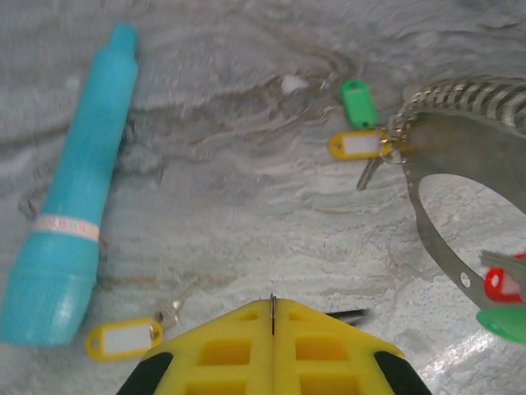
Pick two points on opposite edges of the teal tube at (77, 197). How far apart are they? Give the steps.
Actual size ~ 22.8 cm
Edge pixels: (31, 344), (131, 28)
Size in the image = sqrt((131 - 31)**2 + (344 - 28)**2) = 331 px
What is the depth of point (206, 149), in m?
0.247
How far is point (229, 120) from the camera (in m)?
0.255
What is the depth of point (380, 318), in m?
0.215
